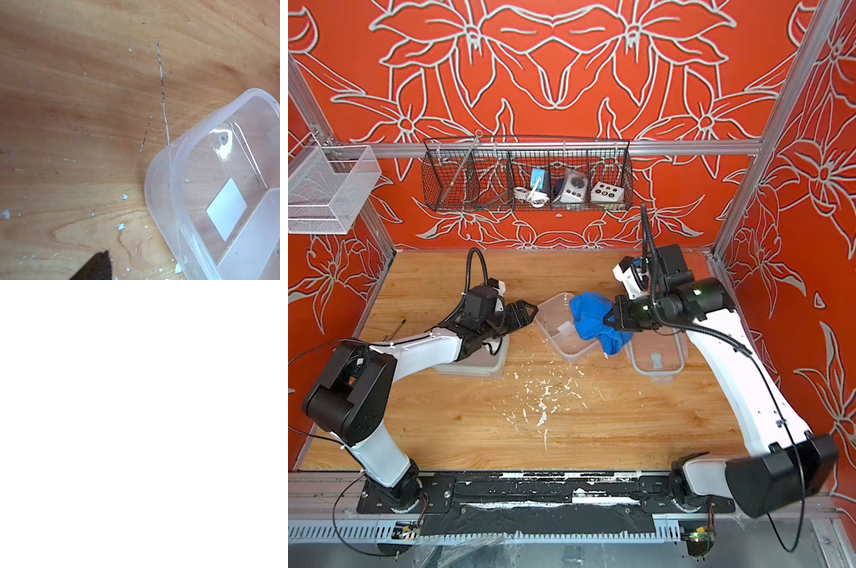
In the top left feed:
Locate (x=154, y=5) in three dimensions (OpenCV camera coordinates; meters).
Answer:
(0.015, -0.116, 0.223)

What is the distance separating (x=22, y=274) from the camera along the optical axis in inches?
6.01

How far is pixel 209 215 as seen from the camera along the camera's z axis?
0.694 ft

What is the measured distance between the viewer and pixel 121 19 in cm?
20.4

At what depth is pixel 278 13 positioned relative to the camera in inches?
13.04

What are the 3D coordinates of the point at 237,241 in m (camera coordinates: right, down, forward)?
(0.093, 0.091, 0.221)

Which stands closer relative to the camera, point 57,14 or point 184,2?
point 57,14

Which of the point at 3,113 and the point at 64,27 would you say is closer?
the point at 3,113

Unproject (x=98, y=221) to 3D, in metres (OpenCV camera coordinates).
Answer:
(-0.024, 0.049, 0.173)

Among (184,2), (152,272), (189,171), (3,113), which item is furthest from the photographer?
(184,2)

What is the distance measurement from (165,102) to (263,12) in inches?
9.12

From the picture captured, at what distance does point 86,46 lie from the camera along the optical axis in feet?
0.617

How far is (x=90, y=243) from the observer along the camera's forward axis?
16.9 cm

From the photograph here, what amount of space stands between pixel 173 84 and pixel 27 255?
0.495 ft

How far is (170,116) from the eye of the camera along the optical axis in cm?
21.1

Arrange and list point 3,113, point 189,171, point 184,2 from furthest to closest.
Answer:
1. point 184,2
2. point 189,171
3. point 3,113

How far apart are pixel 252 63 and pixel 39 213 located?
26.2 cm

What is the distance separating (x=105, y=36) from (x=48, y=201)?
11.5 cm

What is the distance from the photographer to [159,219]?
0.189m

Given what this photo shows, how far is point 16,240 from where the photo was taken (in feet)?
0.505

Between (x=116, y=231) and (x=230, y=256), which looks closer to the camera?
(x=116, y=231)

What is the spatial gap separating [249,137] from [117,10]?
175 mm

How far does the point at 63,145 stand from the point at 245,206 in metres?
0.175
